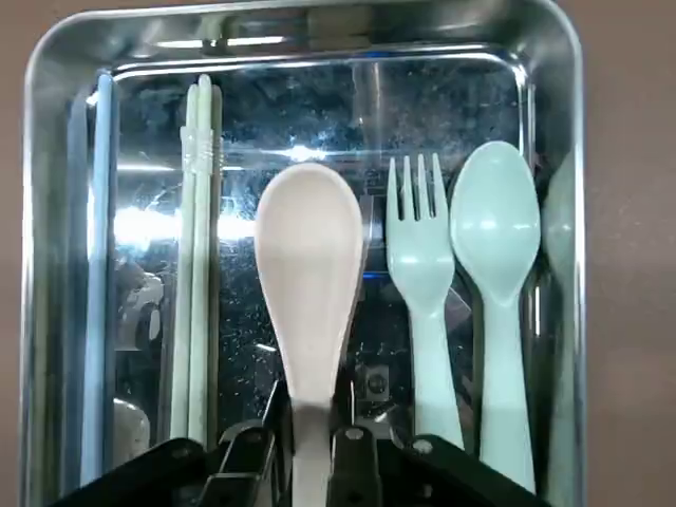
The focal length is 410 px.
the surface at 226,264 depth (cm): 17
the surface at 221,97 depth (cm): 17
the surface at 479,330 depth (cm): 16
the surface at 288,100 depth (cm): 17
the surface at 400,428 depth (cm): 16
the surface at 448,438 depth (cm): 15
